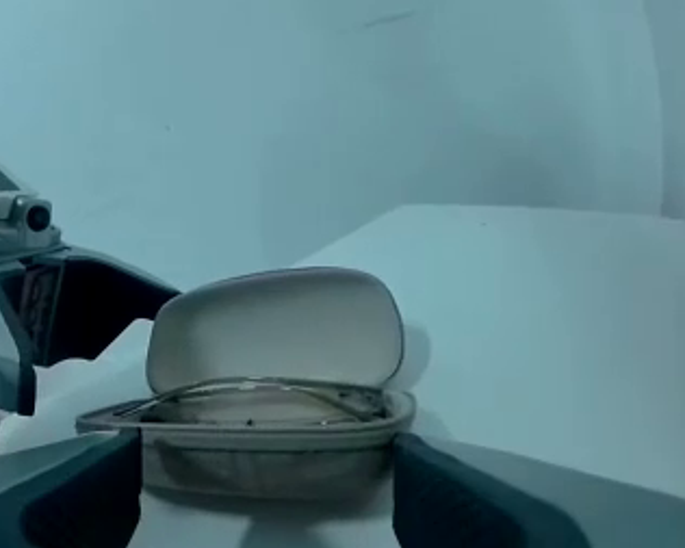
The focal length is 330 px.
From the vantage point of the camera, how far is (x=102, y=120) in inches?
22.87

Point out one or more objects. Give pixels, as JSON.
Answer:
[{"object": "case", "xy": [274, 397]}]

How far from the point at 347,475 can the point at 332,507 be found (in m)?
0.040

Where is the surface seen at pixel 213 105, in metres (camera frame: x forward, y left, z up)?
(0.560, 0.237, 0.335)

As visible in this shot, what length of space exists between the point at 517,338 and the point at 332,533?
0.160m

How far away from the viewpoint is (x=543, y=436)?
143 mm

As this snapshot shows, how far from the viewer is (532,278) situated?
0.269 meters

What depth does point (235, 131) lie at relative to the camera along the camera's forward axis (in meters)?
0.580

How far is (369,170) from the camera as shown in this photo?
59.2 cm

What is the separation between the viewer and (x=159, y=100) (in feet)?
1.837

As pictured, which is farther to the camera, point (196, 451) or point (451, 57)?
point (451, 57)

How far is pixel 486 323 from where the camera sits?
0.231 m

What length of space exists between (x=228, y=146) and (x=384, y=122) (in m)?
0.300

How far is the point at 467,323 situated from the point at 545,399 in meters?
0.082

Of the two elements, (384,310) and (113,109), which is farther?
(113,109)

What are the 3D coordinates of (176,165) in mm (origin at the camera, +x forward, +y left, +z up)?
(616, 345, 237)

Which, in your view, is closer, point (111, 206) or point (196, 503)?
point (196, 503)

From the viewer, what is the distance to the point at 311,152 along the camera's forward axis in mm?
587
